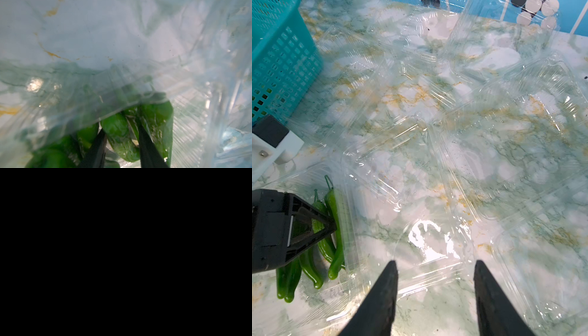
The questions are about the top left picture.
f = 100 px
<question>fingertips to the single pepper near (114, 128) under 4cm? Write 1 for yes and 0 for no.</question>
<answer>1</answer>
